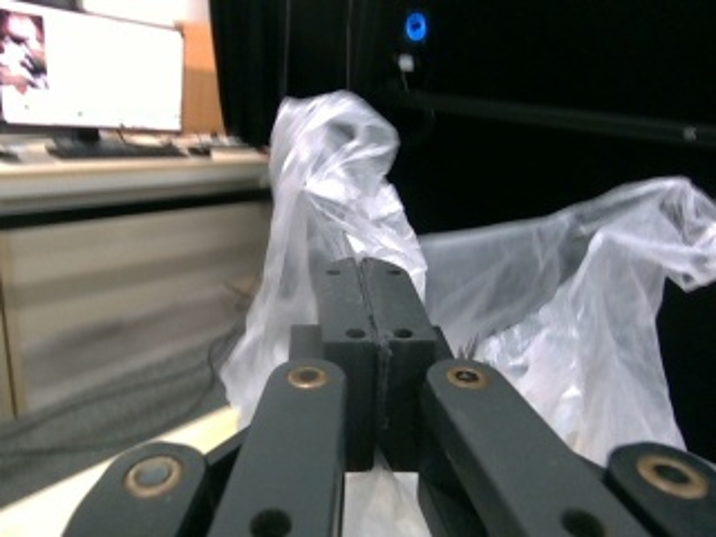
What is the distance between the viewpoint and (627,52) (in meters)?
1.22

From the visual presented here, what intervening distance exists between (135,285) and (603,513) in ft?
5.76

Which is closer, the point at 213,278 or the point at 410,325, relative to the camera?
the point at 410,325

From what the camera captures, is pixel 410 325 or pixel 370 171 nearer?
pixel 410 325

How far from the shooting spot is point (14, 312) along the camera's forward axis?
51.14 inches

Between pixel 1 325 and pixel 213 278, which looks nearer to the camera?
pixel 1 325

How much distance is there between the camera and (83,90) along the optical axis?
1532mm

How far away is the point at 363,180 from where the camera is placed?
154mm

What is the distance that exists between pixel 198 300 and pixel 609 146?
1.81 metres

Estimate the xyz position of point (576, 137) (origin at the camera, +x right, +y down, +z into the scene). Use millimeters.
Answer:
(557, -337, 1301)

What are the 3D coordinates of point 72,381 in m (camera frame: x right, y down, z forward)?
(-0.985, 0.391, 1.587)

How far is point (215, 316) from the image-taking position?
2212 millimetres

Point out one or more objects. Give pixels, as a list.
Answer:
- crumpled tuft (338,157)

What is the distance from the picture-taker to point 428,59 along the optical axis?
152.6 centimetres

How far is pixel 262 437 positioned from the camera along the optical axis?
58 mm

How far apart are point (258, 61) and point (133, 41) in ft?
2.08

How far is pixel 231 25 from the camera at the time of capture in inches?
83.25

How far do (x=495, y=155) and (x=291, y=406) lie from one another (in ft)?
4.85
